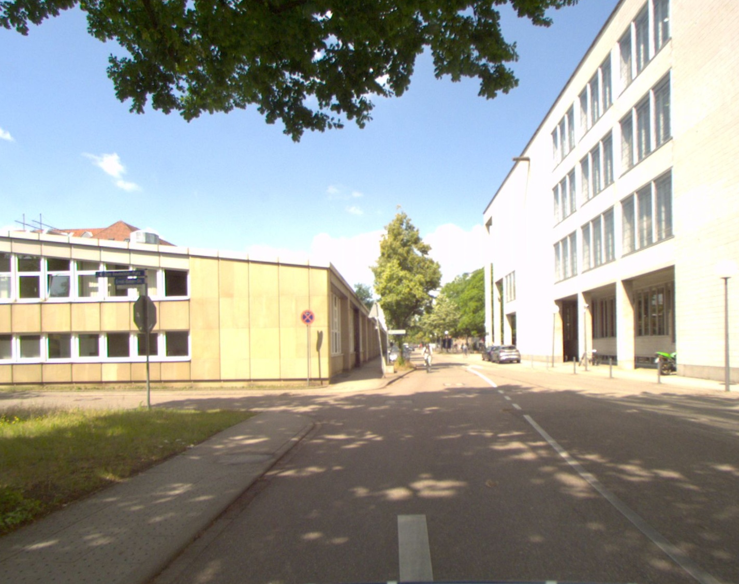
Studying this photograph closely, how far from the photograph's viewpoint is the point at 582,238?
98.1ft

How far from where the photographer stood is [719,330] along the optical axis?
654 inches

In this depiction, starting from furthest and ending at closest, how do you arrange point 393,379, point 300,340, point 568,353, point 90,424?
point 568,353
point 393,379
point 300,340
point 90,424

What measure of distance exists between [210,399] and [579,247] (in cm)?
2473

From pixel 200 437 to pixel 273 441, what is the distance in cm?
143

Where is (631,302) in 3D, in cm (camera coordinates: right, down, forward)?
(1380, 58, 2404)

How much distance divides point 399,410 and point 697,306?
13807 mm

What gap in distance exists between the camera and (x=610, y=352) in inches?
1223

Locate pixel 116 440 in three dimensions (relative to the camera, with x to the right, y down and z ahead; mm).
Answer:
(-4202, 2495, 7871)

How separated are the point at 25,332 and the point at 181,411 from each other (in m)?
11.2

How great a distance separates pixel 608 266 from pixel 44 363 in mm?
27817

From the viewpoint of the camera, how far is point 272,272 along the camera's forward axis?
19544 mm

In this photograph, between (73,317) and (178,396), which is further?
(73,317)

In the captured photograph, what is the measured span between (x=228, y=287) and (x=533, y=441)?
1490 cm

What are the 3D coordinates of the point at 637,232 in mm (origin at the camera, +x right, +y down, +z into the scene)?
(13204, -2847, 22828)

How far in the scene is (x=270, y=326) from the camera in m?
19.3

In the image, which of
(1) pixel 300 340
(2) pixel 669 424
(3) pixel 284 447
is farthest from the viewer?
(1) pixel 300 340

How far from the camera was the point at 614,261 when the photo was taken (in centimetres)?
2523

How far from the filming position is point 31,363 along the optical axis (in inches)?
787

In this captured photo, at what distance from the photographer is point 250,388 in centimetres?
1899

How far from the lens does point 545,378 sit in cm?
2090

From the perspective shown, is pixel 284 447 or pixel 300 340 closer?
pixel 284 447

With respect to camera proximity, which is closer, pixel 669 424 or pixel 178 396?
pixel 669 424
